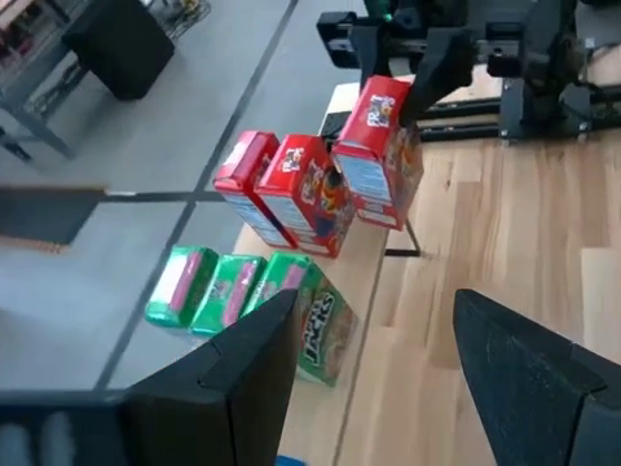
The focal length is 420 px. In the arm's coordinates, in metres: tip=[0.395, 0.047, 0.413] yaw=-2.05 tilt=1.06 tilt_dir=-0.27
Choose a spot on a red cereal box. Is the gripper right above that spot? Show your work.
Red cereal box: pixel (245, 166)
Where the gripper would land: below the image
Offset right in the image ≈ -0.167 m
Offset up in the image ≈ 0.260 m
Image right, in the arm's axes = (cos(yaw), sin(yaw)) = (cos(-2.05), sin(-2.05)) = (-0.461, -0.887)
Image up, in the arm's axes = (-sin(yaw), cos(yaw)) = (0.887, -0.461)
Move = offset right × image right + offset up × image up = -0.167 × (-0.461, -0.887) + 0.260 × (0.887, -0.461) = (0.308, 0.028) m
Goal = tip + move = (0.395, 0.047) + (0.308, 0.028) = (0.703, 0.075) m
Length of the move = √(0.308² + 0.028²) = 0.309 m
Lined up (within 0.02 m)? 0.309 ≥ 0.02, so no
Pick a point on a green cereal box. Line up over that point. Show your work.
Green cereal box: pixel (239, 269)
Where the gripper would land: below the image
Offset right in the image ≈ -0.156 m
Offset up in the image ≈ 0.140 m
Image right, in the arm's axes = (cos(yaw), sin(yaw)) = (cos(-2.05), sin(-2.05)) = (-0.461, -0.887)
Image up, in the arm's axes = (-sin(yaw), cos(yaw)) = (0.887, -0.461)
Move = offset right × image right + offset up × image up = -0.156 × (-0.461, -0.887) + 0.140 × (0.887, -0.461) = (0.196, 0.074) m
Goal = tip + move = (0.395, 0.047) + (0.196, 0.074) = (0.591, 0.121) m
Length of the move = √(0.196² + 0.074²) = 0.210 m
Lined up before the move (within 0.02 m)? 0.210 ≥ 0.02, so no
